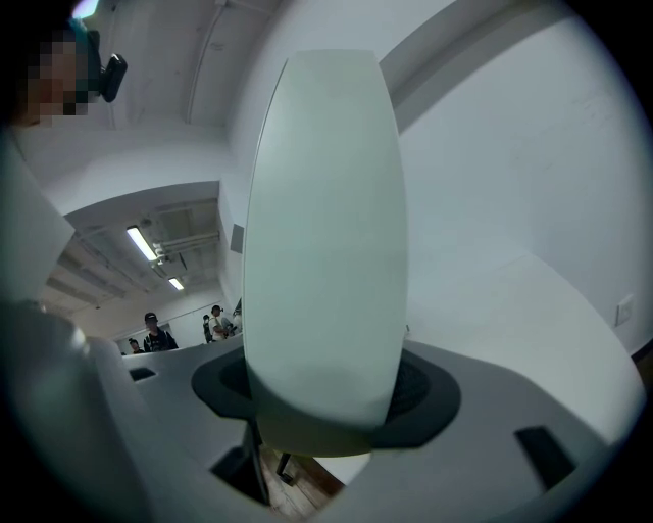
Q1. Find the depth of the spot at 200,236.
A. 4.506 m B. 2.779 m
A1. B.

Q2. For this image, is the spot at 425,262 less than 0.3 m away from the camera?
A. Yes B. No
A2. B.

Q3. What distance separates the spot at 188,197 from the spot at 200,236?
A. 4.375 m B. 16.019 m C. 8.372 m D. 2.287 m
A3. D.

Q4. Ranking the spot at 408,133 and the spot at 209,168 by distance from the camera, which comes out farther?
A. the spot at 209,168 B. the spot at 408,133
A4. A.

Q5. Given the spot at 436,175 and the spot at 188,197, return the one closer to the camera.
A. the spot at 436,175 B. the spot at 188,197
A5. A.

